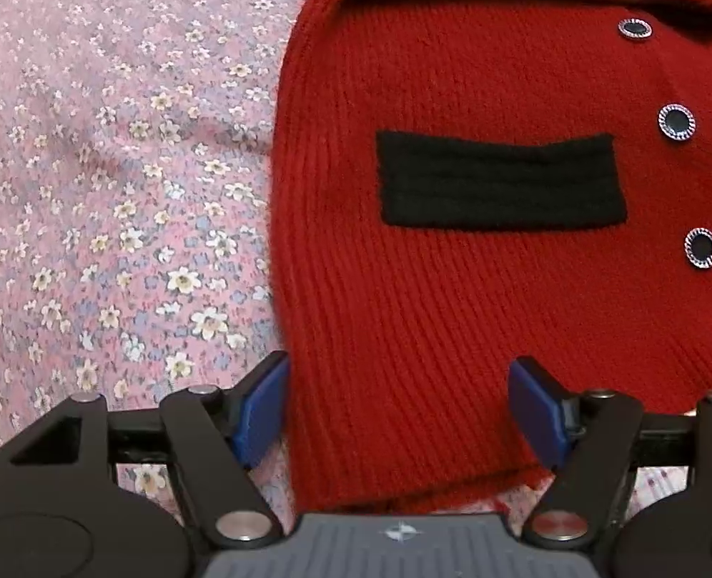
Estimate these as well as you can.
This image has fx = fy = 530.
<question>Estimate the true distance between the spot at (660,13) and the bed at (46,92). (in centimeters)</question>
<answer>38.8 centimeters</answer>
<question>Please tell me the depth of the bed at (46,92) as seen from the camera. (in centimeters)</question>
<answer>25.5 centimeters</answer>
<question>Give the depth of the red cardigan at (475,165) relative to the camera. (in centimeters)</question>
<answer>23.1 centimeters</answer>
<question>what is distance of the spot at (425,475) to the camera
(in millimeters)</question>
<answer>153 millimeters</answer>
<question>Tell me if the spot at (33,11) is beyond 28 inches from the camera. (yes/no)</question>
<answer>no</answer>
